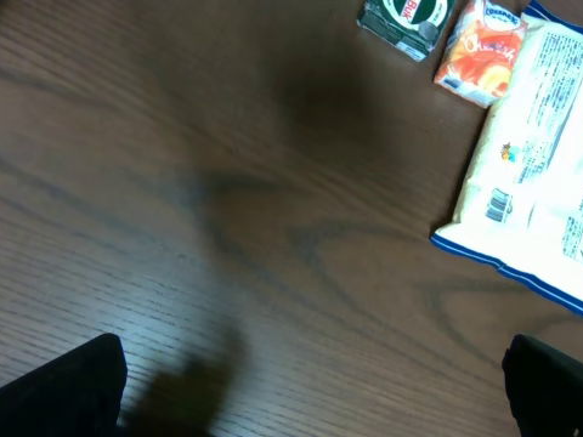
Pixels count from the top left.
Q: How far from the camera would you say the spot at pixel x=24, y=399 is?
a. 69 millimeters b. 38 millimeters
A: a.
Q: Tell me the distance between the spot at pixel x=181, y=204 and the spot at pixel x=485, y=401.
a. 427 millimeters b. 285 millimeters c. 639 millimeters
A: b.
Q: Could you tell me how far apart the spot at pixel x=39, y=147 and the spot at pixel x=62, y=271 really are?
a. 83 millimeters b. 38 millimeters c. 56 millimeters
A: a.
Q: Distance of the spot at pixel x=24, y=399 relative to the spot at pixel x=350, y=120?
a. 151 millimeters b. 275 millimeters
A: b.
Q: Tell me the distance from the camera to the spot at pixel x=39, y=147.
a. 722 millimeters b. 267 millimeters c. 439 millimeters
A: b.
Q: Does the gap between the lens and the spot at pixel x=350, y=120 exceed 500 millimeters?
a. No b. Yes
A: a.
